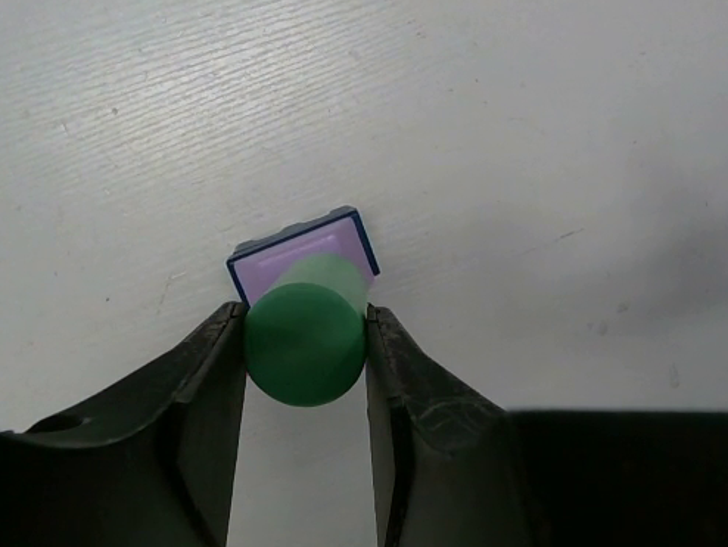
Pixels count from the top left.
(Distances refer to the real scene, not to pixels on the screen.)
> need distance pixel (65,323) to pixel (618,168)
That's roughly 290mm.
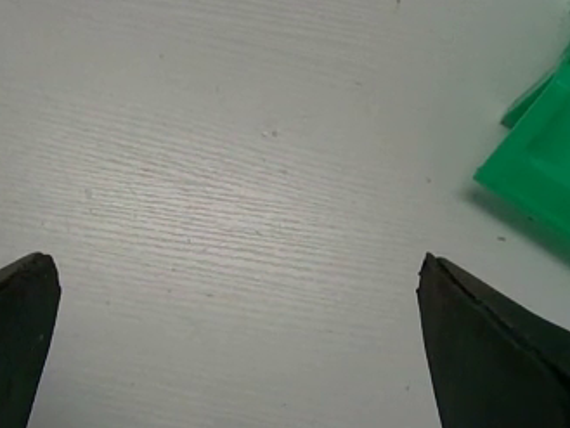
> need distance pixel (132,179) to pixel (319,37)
That's roughly 138mm.
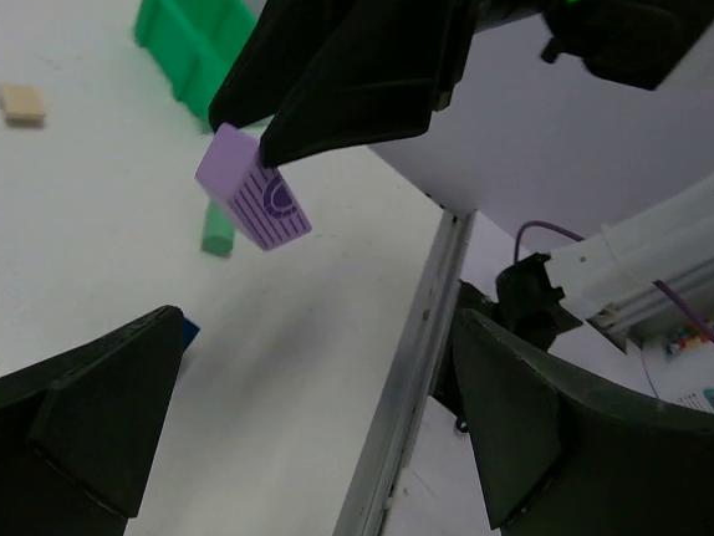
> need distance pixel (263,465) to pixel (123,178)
That's roughly 294mm.
